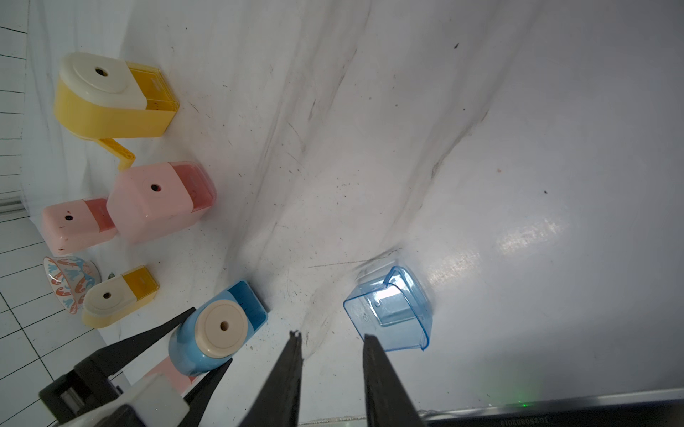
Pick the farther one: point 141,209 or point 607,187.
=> point 141,209
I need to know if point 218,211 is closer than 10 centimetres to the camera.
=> no
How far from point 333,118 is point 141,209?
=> 19.0 centimetres
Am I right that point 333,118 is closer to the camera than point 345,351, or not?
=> yes
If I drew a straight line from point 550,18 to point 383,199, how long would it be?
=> 13.3 centimetres
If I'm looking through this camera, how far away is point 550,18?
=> 12.8 centimetres
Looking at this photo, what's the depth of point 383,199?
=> 19.5 centimetres
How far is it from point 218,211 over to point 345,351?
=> 20.8 centimetres
